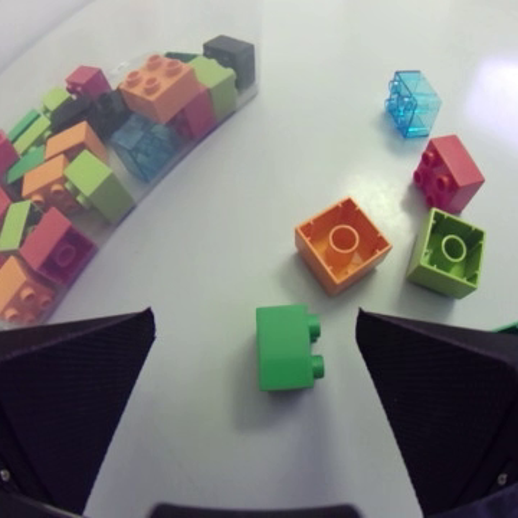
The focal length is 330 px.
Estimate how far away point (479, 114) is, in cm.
19.2
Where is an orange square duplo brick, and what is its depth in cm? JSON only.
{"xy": [343, 246], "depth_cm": 14.7}
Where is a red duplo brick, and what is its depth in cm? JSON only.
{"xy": [449, 171], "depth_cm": 13.8}
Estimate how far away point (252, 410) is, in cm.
13.0
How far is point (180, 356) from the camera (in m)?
0.144
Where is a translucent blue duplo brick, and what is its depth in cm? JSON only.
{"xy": [415, 105], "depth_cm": 16.3}
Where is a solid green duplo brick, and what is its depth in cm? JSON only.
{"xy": [289, 347], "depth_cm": 11.2}
